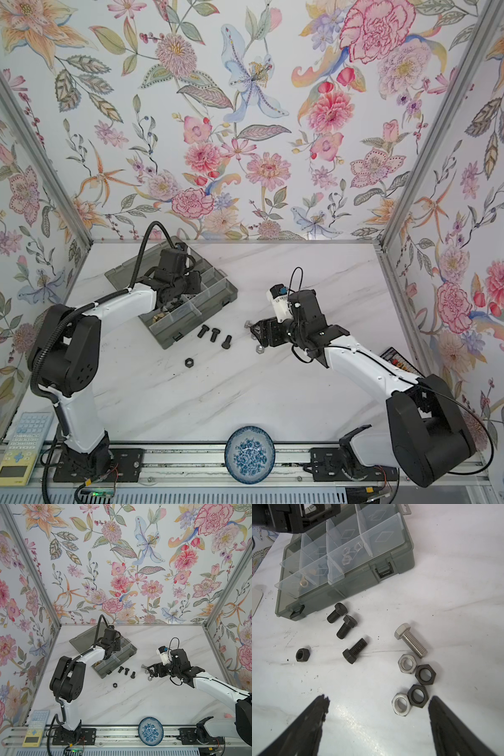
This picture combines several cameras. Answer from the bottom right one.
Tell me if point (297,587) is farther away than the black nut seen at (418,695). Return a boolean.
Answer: True
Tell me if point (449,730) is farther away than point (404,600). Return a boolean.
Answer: False
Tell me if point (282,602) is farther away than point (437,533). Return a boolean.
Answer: True
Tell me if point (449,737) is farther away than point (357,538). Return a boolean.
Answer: False
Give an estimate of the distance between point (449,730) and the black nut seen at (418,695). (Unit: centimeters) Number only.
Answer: 12.5
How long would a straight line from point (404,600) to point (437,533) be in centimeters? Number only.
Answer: 13.1
